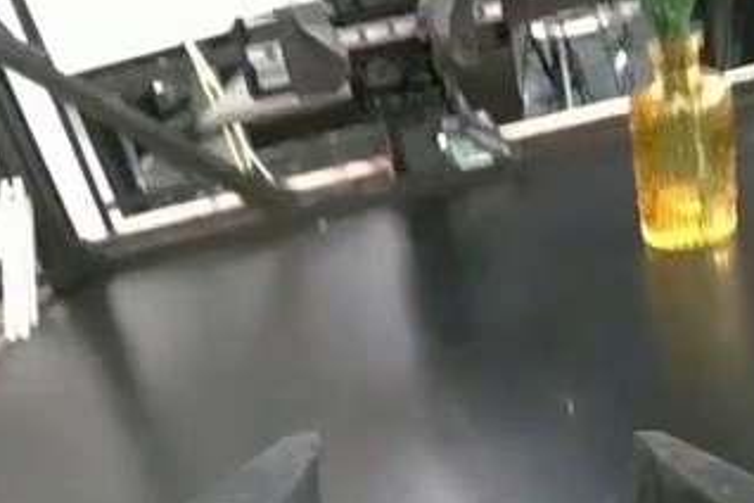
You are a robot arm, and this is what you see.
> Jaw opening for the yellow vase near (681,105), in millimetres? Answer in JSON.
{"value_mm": 63}
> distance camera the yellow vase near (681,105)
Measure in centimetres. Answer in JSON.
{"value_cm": 49.8}
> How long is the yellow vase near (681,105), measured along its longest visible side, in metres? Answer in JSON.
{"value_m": 0.134}
